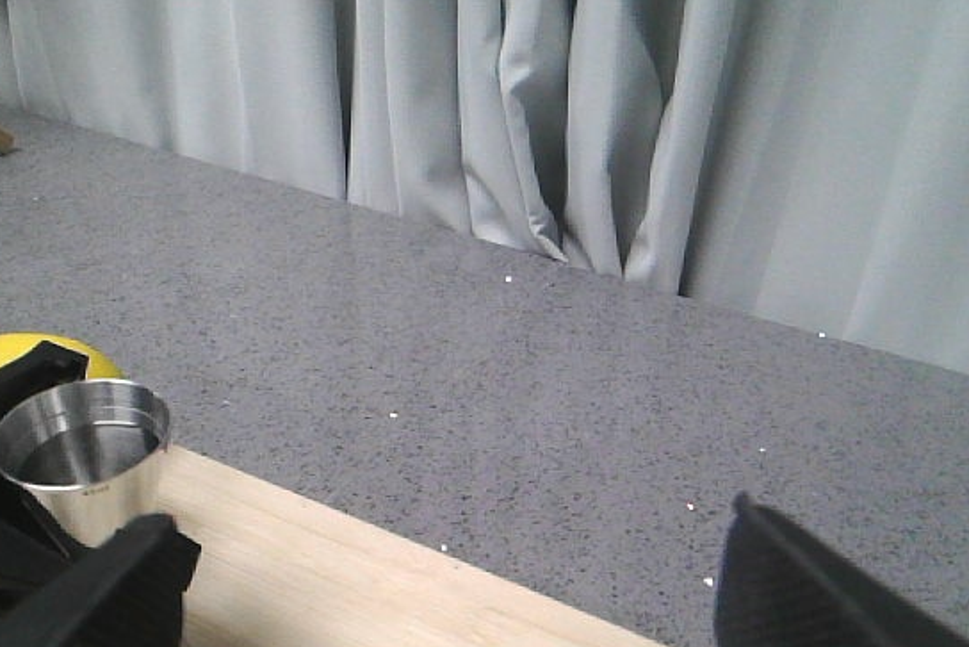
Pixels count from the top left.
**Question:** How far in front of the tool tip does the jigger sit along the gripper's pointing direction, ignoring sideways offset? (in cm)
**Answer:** ~13.7 cm

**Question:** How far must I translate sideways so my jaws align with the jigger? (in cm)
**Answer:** left by 11.2 cm

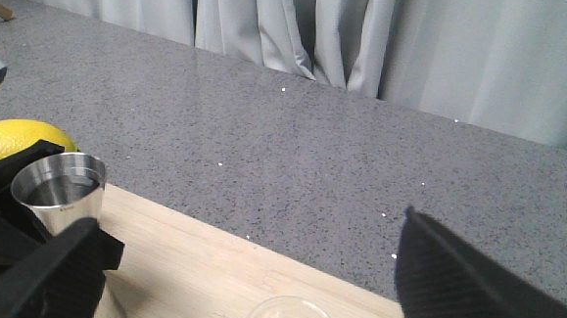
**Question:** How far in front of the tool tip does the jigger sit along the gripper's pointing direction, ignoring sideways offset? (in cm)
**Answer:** ~13.7 cm

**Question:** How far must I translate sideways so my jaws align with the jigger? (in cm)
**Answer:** left by 10.6 cm

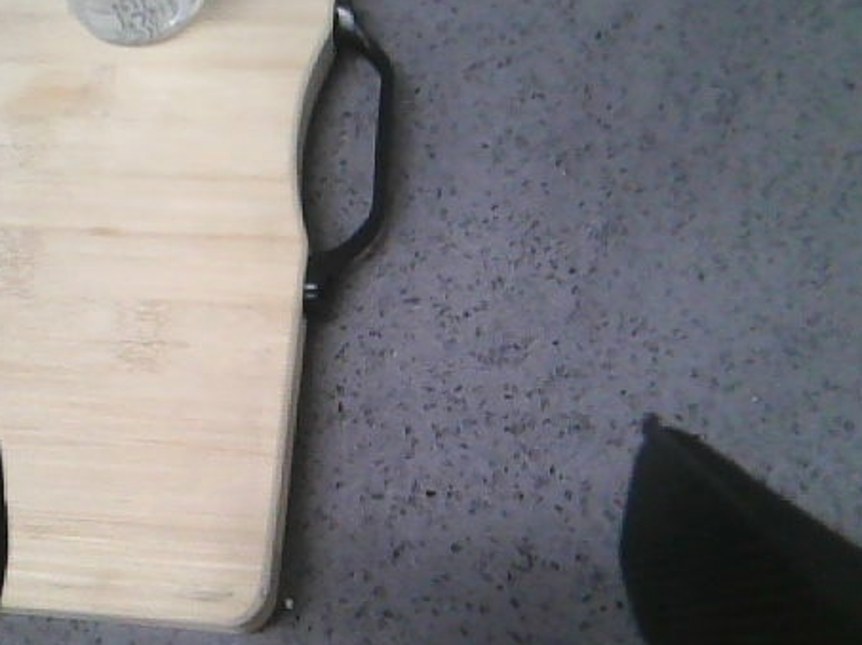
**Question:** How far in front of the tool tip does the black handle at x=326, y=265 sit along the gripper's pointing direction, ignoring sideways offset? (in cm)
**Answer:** ~14.7 cm

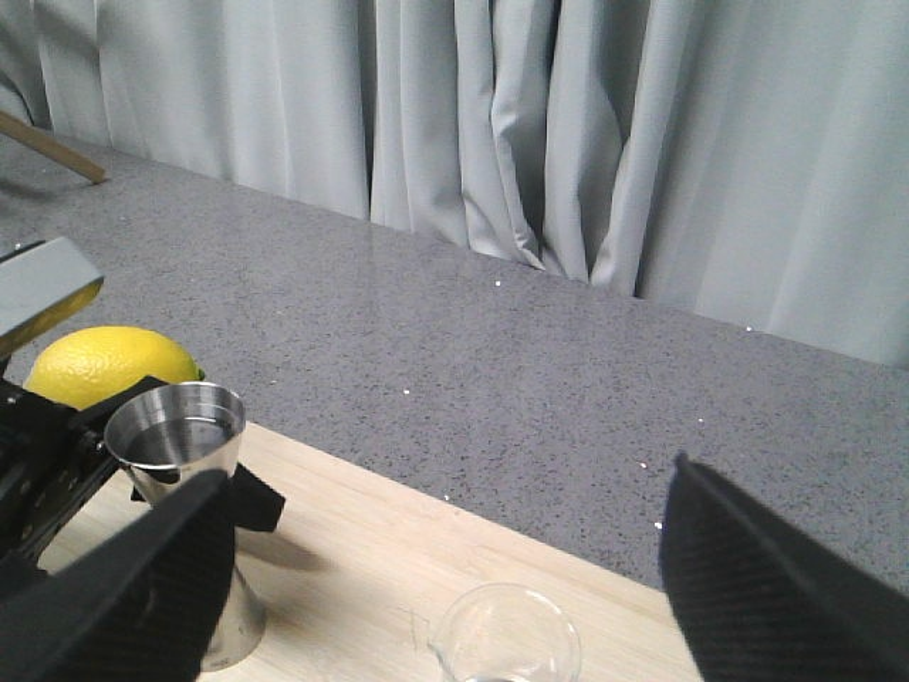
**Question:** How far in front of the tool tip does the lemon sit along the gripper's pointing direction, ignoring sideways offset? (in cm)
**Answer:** ~24.2 cm

